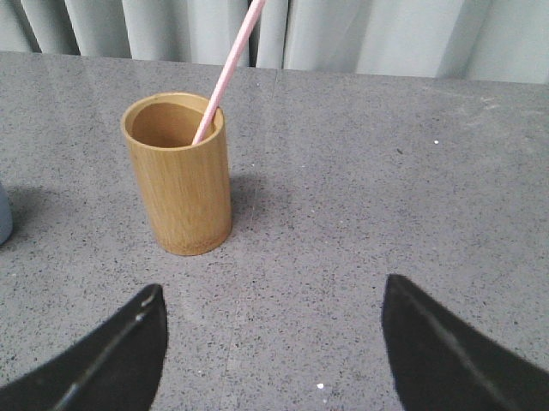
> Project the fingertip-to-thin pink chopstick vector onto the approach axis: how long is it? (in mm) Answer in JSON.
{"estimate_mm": 247}
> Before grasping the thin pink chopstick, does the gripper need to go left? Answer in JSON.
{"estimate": true}
